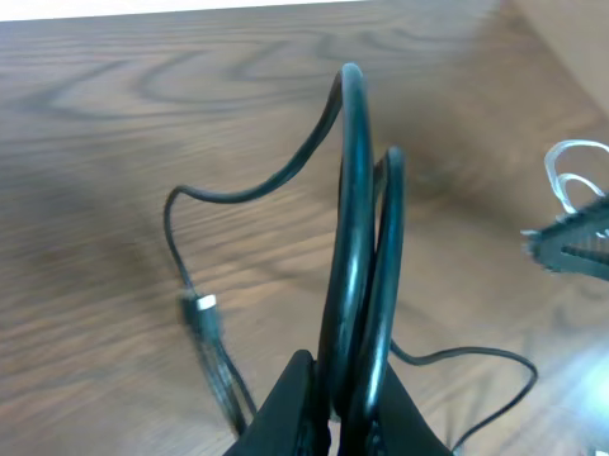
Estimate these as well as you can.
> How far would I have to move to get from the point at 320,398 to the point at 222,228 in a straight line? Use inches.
12.8
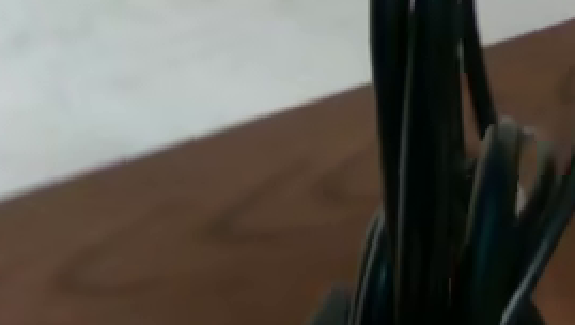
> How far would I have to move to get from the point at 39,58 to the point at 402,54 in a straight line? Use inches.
19.4
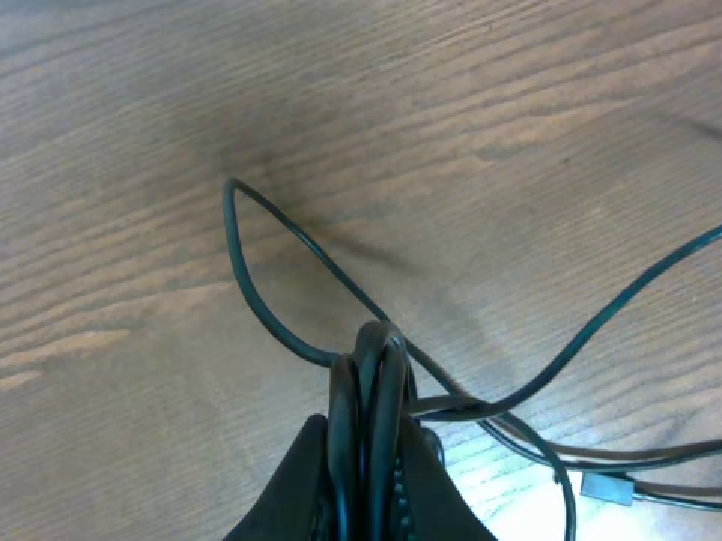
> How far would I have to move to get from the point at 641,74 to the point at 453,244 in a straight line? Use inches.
6.4
